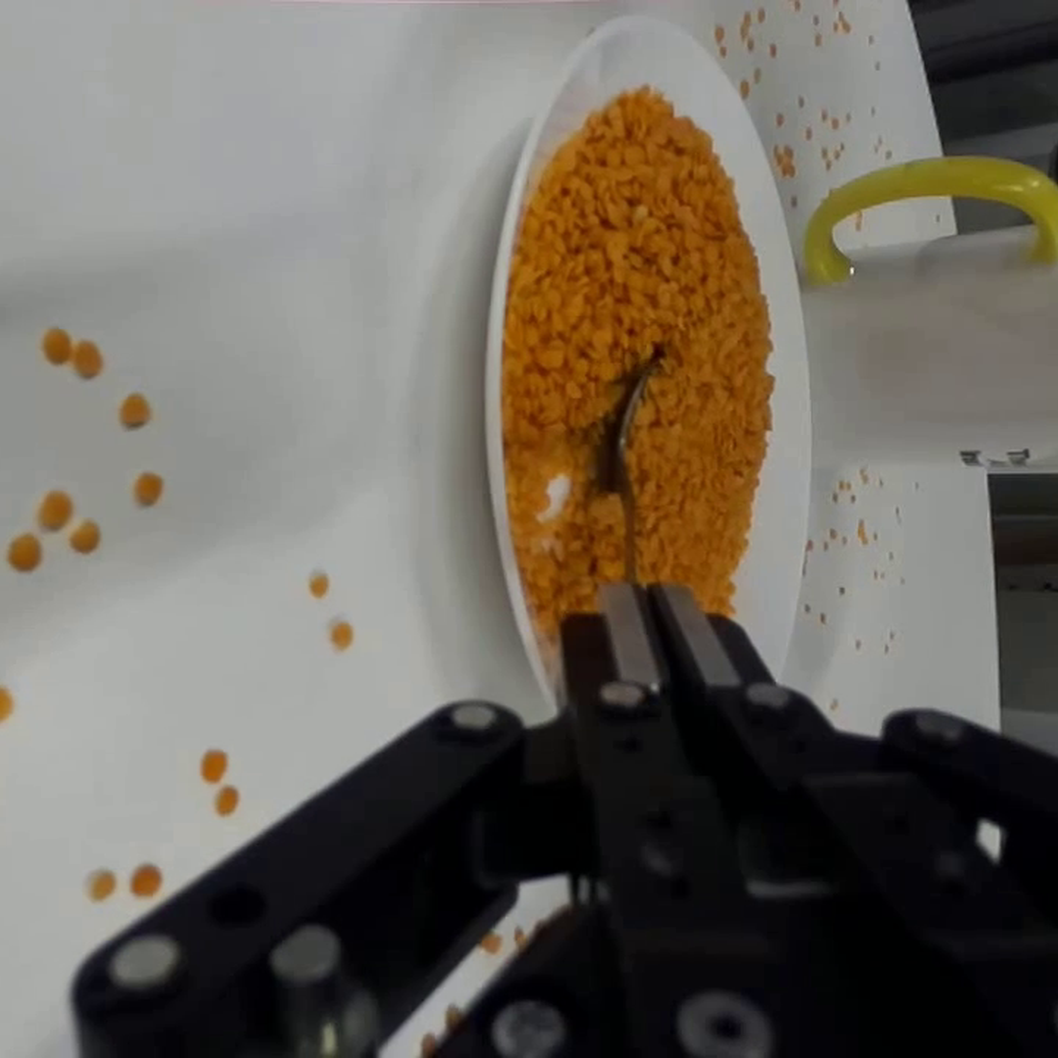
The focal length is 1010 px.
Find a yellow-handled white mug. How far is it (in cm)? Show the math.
Location: (964, 325)
Endpoints: (958, 460), (962, 158)
Span in the image = √((962 − 958)² + (460 − 158)²) = 302 px
Physical span ≈ 9.8 cm
Depth = focal length × physical span / span in the image = 1010 × 9.8 / 302 = 32.8 cm
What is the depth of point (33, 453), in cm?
12.4
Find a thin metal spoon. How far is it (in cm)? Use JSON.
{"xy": [617, 482], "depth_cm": 22.8}
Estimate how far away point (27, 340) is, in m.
0.123
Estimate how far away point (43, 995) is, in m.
0.126
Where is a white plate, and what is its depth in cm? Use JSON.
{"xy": [638, 53], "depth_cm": 22.8}
